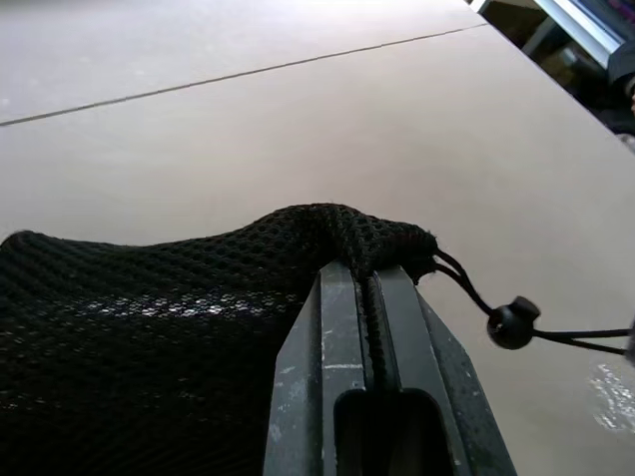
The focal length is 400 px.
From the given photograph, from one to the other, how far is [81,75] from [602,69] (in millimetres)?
1183

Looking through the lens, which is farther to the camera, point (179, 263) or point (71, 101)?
point (71, 101)

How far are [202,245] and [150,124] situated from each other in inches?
4.98

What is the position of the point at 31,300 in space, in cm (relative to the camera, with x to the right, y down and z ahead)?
(-6.9, 1.5, 9.3)

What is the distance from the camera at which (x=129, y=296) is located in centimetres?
9.3

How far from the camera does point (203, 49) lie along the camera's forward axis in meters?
0.250

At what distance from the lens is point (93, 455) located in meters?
0.087

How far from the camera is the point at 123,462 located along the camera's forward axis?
0.088 metres

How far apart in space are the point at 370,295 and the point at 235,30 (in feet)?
0.876

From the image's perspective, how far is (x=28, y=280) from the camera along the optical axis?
0.318 feet

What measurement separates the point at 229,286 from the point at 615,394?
0.249m

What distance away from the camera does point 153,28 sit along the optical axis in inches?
9.52

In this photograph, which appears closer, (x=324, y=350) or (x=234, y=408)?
(x=324, y=350)

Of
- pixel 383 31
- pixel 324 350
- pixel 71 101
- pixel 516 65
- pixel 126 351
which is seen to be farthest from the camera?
pixel 516 65

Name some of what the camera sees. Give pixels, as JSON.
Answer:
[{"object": "round black toggle", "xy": [512, 322]}]

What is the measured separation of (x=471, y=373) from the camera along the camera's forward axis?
2.40 inches

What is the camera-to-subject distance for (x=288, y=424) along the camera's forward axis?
52 mm

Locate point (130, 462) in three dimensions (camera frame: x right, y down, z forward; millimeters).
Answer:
(-43, 51, 88)
